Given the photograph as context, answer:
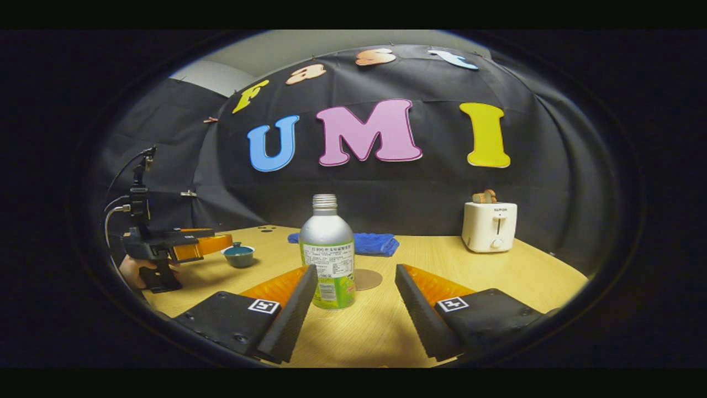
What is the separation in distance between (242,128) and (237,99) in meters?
0.34

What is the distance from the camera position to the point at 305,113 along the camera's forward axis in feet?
2.01

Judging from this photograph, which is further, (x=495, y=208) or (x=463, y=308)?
(x=495, y=208)

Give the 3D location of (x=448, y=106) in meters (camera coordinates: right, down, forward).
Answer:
(0.305, -0.358, 0.432)

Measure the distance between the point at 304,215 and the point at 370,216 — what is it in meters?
0.27

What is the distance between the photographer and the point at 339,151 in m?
0.58

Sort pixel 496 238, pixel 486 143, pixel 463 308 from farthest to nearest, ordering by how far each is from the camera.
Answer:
pixel 486 143 > pixel 496 238 > pixel 463 308

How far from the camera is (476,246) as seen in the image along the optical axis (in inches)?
12.79

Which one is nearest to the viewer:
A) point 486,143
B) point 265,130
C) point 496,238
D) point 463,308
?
point 463,308

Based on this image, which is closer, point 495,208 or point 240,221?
point 495,208

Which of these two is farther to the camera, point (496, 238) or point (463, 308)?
point (496, 238)

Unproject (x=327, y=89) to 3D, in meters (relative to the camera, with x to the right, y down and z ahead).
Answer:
(-0.109, -0.518, 0.566)

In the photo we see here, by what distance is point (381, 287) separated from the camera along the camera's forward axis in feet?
0.81

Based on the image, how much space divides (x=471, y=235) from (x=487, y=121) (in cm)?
41.9

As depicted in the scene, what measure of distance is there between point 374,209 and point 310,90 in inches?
24.54

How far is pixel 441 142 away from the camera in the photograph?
0.47 metres

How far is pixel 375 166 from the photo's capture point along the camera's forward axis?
1.808 ft

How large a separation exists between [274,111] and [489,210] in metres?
0.91

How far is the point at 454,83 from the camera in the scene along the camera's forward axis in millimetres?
406

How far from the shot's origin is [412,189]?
0.52 meters

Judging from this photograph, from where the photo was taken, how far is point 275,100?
0.66m

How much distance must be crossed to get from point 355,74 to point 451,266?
0.78 meters

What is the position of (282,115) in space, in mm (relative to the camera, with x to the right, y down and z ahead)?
(-323, -447, 649)
